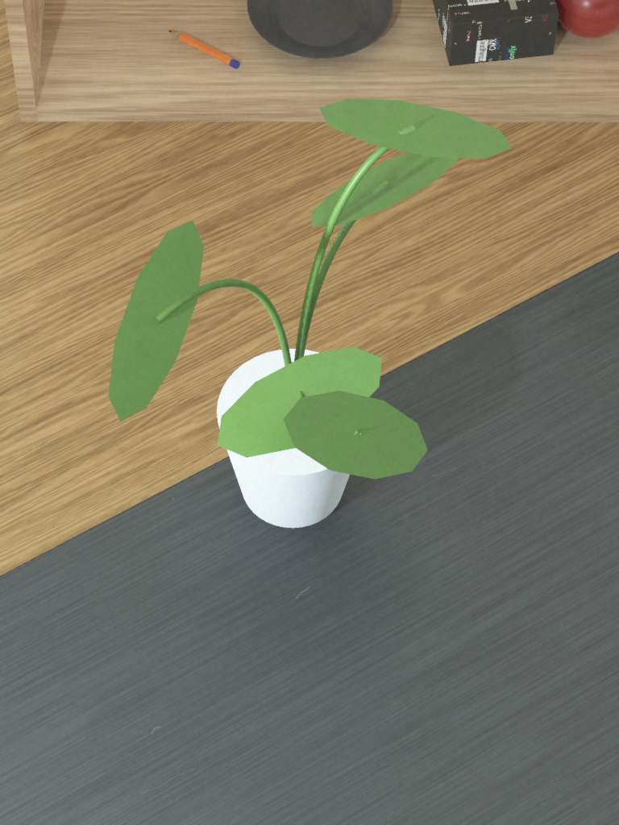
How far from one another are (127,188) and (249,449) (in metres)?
1.251

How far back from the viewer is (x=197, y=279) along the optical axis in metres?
1.080

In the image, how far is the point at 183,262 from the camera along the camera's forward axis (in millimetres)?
1071

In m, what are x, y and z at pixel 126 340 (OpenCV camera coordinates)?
(-0.083, -0.033, 1.059)

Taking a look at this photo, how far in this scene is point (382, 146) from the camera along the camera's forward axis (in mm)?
1110

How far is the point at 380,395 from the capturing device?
135.6 cm

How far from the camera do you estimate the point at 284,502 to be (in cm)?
127.1

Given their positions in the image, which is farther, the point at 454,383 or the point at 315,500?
the point at 454,383

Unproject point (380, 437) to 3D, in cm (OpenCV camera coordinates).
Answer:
(3.6, 1.2, 117.0)

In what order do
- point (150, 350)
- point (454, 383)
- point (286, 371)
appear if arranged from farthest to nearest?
point (454, 383)
point (286, 371)
point (150, 350)

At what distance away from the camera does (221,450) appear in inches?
86.49

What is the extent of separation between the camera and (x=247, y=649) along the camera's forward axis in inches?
49.66

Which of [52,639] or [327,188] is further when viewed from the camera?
[327,188]

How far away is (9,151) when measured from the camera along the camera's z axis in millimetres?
2400

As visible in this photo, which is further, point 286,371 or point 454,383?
point 454,383

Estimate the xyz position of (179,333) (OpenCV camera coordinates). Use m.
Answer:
(-0.061, -0.037, 1.080)

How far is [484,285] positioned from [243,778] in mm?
1156

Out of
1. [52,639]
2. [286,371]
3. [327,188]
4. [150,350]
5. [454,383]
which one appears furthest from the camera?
[327,188]

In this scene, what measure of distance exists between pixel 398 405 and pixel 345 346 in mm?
917

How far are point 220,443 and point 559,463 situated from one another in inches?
10.14

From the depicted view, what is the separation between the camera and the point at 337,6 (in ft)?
8.170

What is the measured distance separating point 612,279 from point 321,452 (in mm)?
332
